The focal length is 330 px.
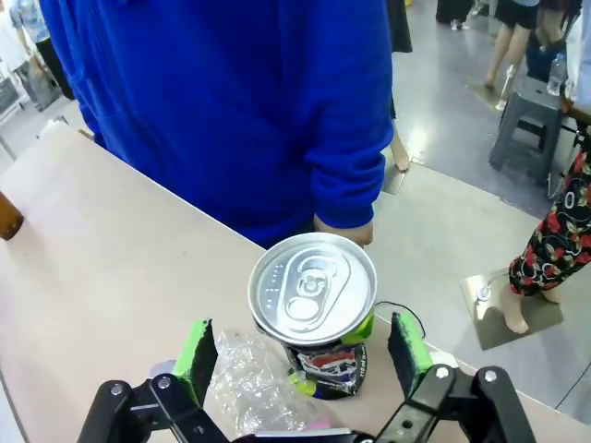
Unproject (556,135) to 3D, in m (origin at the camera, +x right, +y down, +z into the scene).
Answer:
(1.144, -0.409, 1.094)

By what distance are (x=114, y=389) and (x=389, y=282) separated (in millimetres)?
1196

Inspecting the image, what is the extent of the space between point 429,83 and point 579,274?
157.0 centimetres

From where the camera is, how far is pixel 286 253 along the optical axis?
14.2 cm

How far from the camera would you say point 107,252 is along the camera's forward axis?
315 mm

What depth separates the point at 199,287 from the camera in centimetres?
26.9

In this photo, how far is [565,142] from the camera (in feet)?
4.403

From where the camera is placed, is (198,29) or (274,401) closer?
(274,401)

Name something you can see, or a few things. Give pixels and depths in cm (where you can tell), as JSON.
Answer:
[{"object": "black can", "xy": [314, 290], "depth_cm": 12.9}, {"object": "crushed clear bottle", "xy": [241, 368]}]

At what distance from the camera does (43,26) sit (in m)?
2.426

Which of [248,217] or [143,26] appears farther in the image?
[248,217]

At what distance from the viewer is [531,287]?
2.596 feet

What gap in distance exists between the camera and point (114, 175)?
1.310 ft

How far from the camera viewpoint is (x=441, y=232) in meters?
1.283

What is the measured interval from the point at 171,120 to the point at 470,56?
2.774 meters

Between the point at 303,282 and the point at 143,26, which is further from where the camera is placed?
the point at 143,26

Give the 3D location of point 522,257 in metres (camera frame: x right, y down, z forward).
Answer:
(0.660, 0.083, 0.810)

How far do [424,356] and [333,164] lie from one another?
25.8 centimetres
